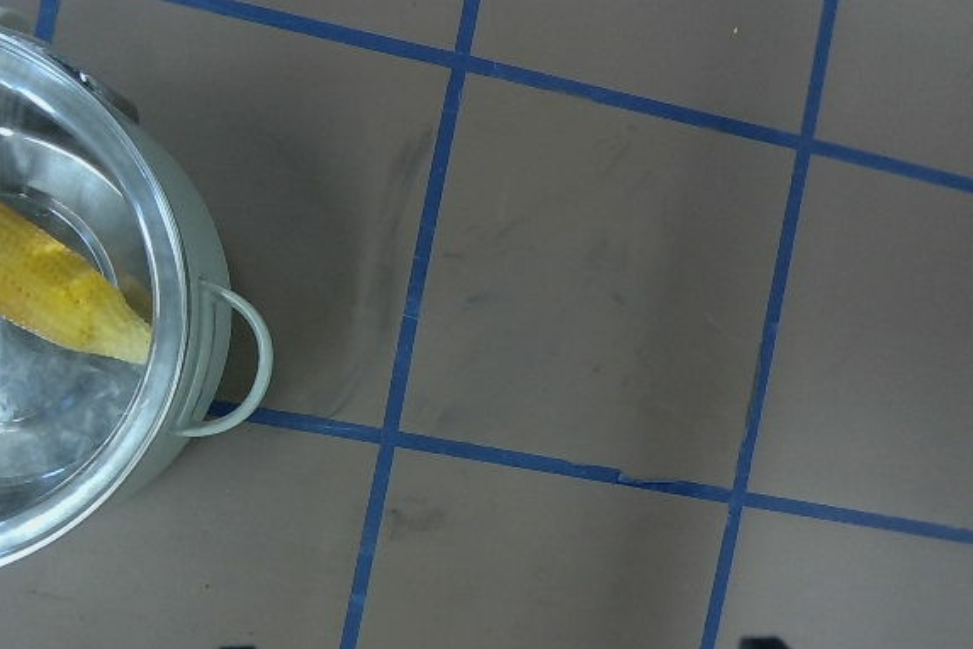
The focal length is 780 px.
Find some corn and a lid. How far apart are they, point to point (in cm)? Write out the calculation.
Corn: at (5, 264), depth ≈ 37.3 cm
Lid: at (39, 303), depth ≈ 37.9 cm
Gap across the image ≈ 2.3 cm
Depth gap = 37.9 − 37.3 = 0.6 cm
Total distance = √(gap across the image² + depth gap²) = √(2.3² + 0.6²) = 2.4 cm
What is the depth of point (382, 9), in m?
0.483
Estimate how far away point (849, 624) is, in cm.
54.2
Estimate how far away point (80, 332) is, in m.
0.385
